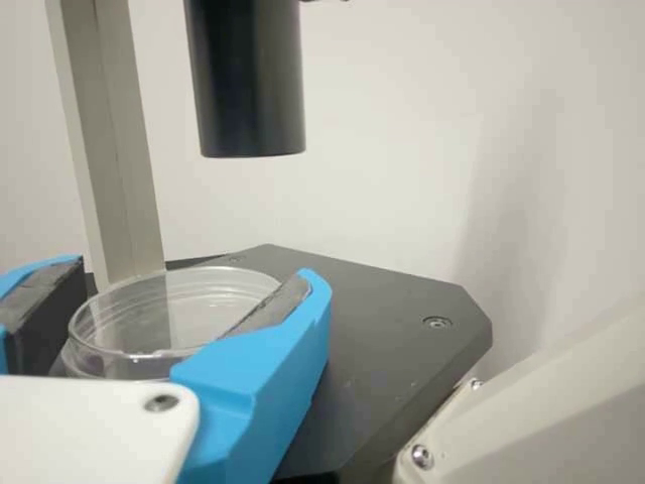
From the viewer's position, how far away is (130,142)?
10.52 inches

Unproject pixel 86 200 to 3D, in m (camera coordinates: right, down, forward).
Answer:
(-0.137, -0.025, 0.261)

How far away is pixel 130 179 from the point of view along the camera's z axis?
0.884ft

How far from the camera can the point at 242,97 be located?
17.0 centimetres

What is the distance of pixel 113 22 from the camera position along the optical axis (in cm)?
25.0

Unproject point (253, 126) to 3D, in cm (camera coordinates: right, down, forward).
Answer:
(-2.6, -4.6, 17.3)

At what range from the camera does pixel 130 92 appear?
263 mm

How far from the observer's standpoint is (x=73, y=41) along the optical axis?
23.7cm

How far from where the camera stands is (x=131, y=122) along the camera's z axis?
0.874 feet

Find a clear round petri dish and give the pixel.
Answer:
[166,319]

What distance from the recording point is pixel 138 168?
272 millimetres

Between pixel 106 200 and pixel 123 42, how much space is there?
91 mm
